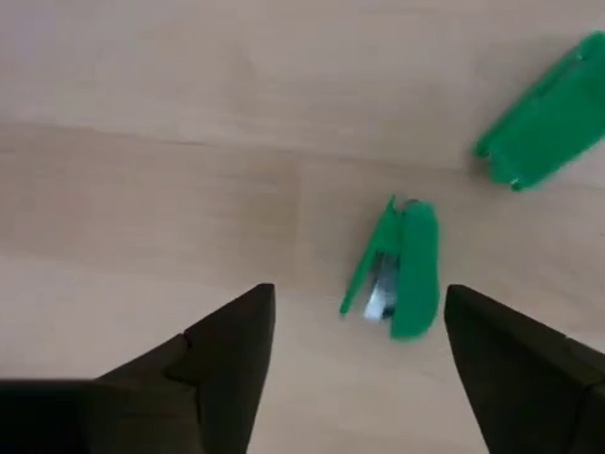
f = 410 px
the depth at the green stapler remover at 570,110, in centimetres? 10.0 cm.
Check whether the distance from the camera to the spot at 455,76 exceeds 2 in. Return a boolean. True
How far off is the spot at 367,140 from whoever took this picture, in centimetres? 12.3 cm.
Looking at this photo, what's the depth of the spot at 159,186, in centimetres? 13.9 cm.
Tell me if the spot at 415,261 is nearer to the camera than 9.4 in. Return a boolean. True
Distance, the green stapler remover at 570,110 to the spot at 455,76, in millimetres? 32 mm.
